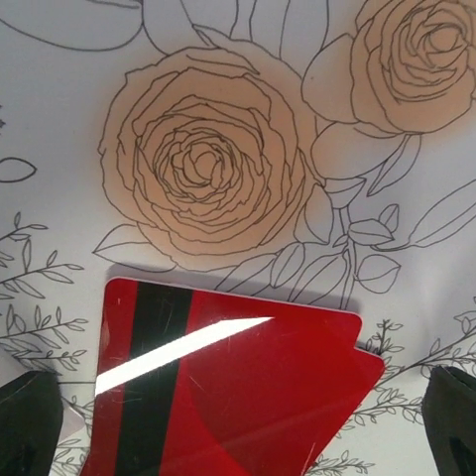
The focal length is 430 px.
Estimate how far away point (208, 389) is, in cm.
9.9
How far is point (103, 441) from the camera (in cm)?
10.4
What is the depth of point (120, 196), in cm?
7.8
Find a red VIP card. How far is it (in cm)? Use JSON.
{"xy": [237, 379], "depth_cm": 9.8}
